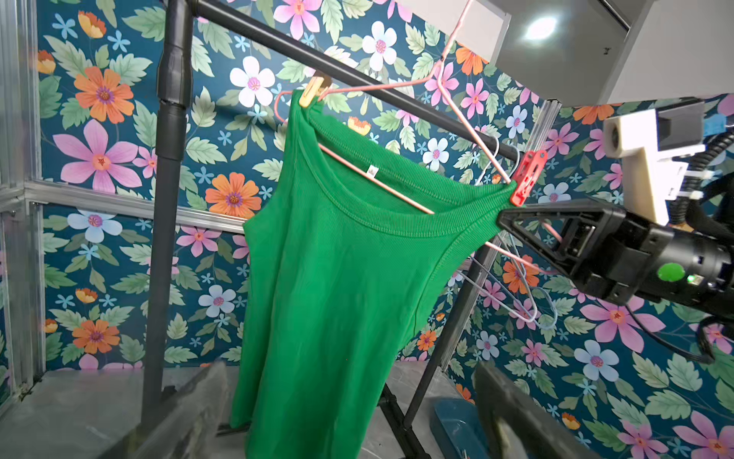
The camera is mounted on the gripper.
**If x runs from the photo's left edge rightward, is the red clothespin @ (526, 179)'s x minus the peach clothespin @ (314, 89)'s x negative?**
No

**For the red clothespin @ (526, 179) to have a larger x coordinate than the peach clothespin @ (314, 89), which way must the x-axis increase across the image: left or right?**
Right

